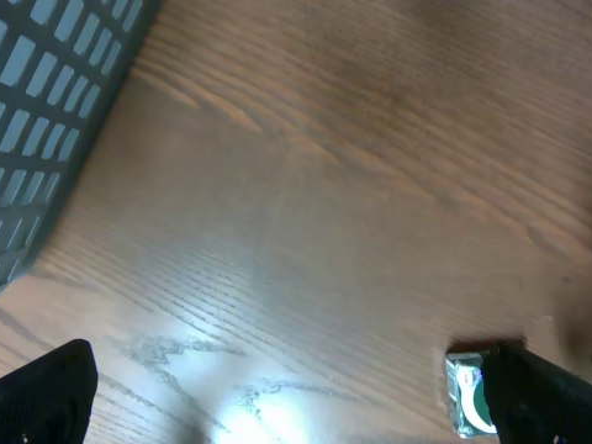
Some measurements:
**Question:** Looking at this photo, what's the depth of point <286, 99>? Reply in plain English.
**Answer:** It's 13.7 in away.

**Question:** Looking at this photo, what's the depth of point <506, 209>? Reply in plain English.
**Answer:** Looks like 13.7 in.

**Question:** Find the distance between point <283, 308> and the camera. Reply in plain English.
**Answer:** 13.8 in or so.

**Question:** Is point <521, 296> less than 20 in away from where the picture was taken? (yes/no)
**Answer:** Yes

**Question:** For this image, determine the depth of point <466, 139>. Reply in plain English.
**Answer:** Its depth is about 13.7 in.

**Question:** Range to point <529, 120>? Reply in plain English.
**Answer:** The depth is 13.7 in.

